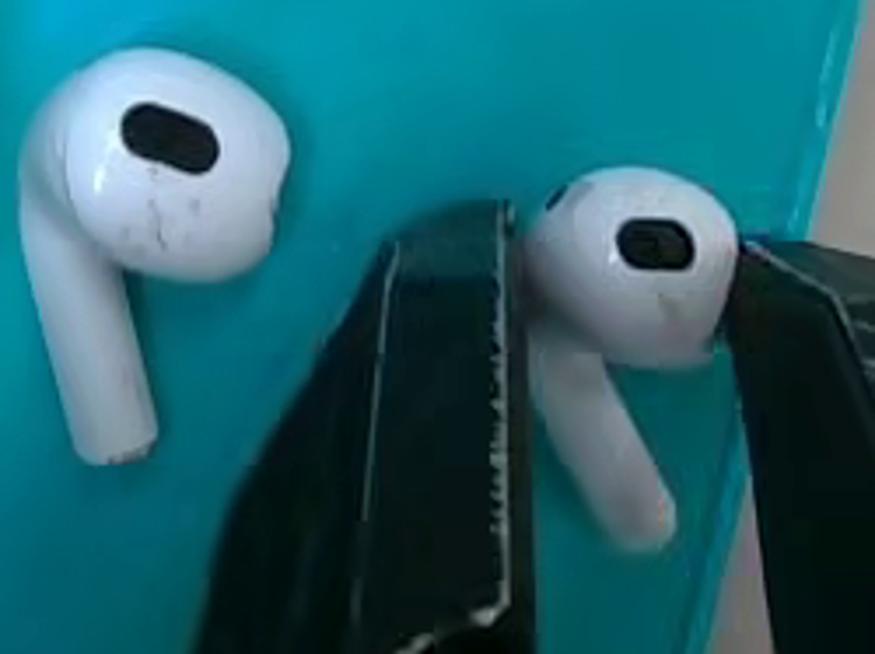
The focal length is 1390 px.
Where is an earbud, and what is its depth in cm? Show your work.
Position in the image: (152, 169)
Edges: (49, 357), (219, 71)
Apparent size = √((219 - 49)² + (357 - 71)²) = 333 px
Real size ≈ 2.2 cm
Depth = focal length × real size / apparent size = 1390 × 2.2 / 333 = 9.2 cm
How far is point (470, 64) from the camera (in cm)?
9.9
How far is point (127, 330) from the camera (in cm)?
9.5
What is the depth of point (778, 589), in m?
0.086
